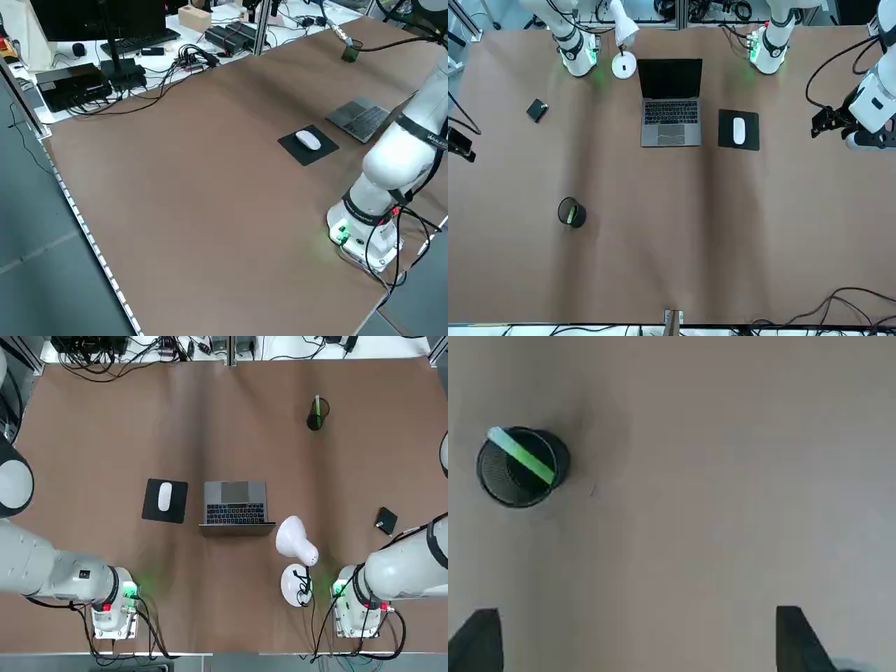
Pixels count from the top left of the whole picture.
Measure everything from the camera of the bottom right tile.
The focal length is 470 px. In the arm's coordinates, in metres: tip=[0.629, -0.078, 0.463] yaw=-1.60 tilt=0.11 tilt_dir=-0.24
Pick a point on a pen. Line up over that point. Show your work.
Pen: pixel (522, 456)
Spot straight below the gripper: (655, 485)
Gap right in the image ≈ -0.148 m
Gap up in the image ≈ 0.042 m
Image right, in the arm's axes = (cos(yaw), sin(yaw)) = (cos(-1.60), sin(-1.60)) = (-0.029, -1.000)
Image up, in the arm's axes = (-sin(yaw), cos(yaw)) = (1.000, -0.029)
Move = gap right · image right + gap up · image up = -0.148 · (-0.029, -1.000) + 0.042 · (1.000, -0.029) = (0.046, 0.147) m
Target = tip + move = (0.629, -0.078) + (0.046, 0.147) = (0.675, 0.069) m
Length of the move = √(0.046² + 0.147²) = 0.154 m
Lined up to begin with (within 0.02 m)? 0.154 ≥ 0.02, so no
